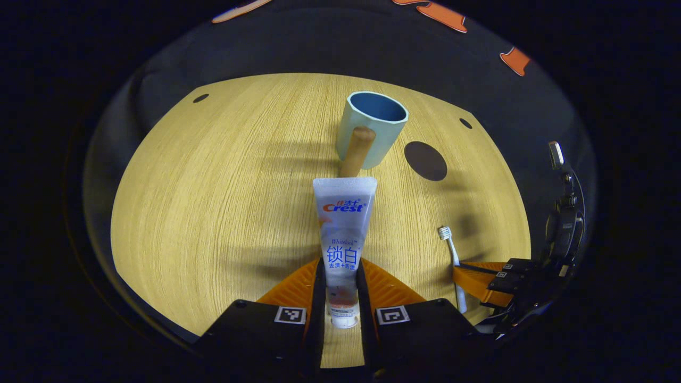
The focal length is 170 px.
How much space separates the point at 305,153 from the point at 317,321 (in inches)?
9.88

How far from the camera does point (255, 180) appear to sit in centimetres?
22.6

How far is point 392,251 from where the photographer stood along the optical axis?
207 mm

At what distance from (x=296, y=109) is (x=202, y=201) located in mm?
273

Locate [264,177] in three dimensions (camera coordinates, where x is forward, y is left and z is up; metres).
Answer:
(0.230, 0.110, 0.029)

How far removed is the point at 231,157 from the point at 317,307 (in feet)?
0.900

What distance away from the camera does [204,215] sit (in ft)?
0.621

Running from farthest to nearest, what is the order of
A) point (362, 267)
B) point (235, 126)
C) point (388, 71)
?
point (388, 71)
point (235, 126)
point (362, 267)

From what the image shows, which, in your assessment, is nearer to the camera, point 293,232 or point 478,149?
point 293,232

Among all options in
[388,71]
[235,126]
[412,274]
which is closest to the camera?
[412,274]

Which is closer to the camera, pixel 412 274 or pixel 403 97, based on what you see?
pixel 412 274

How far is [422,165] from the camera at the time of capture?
0.284 m

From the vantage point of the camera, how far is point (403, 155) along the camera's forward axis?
28.8cm

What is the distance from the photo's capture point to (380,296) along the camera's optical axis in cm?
8.7

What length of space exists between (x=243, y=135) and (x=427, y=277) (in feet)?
1.332

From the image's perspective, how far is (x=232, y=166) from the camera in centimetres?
23.1

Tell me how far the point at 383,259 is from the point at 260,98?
468 millimetres

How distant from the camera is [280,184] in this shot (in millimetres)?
229

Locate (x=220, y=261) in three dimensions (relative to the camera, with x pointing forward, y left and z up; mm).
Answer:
(167, 156, -99)

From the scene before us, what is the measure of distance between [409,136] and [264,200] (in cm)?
30.6

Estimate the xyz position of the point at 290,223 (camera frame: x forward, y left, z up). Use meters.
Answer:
(0.206, 0.062, -0.041)

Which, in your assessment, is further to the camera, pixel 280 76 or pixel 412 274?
pixel 280 76

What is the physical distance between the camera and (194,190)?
201mm
